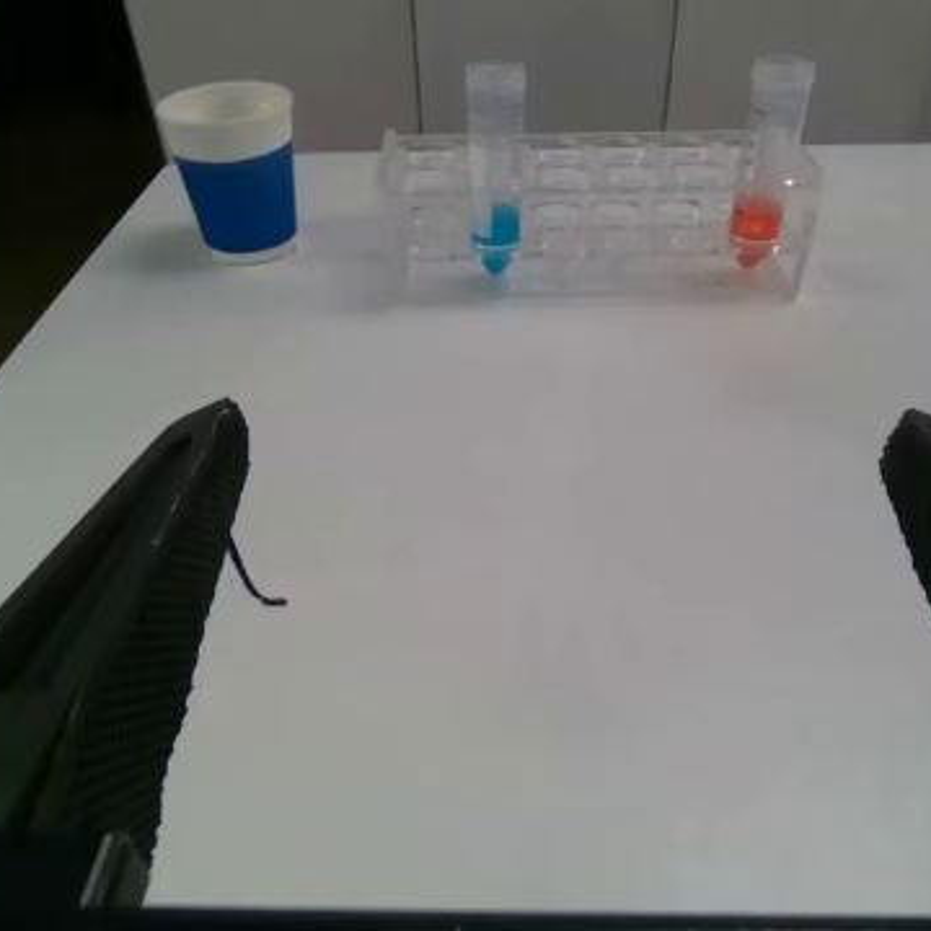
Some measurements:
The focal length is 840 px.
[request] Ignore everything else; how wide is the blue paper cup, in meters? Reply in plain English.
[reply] Something like 0.062 m.
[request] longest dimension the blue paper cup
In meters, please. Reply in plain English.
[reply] I'd guess 0.107 m.
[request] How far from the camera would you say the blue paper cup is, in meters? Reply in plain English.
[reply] About 0.462 m from the camera.
